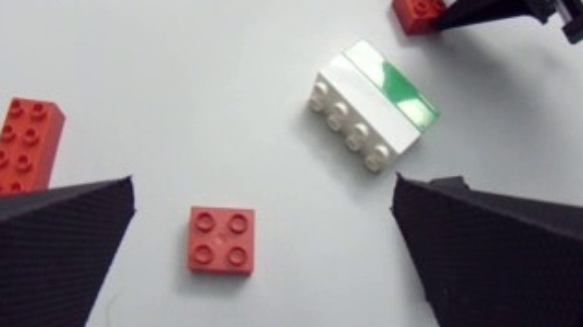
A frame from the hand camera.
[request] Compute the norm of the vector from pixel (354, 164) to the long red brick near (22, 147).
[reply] 188 millimeters
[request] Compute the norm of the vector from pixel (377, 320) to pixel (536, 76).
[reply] 219 millimeters
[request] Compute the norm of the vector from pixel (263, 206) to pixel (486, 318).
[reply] 162 millimeters
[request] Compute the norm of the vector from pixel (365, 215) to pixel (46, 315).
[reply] 186 millimeters
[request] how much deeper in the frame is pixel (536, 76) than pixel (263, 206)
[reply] 58 millimeters
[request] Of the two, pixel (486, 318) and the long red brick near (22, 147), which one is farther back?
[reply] the long red brick near (22, 147)
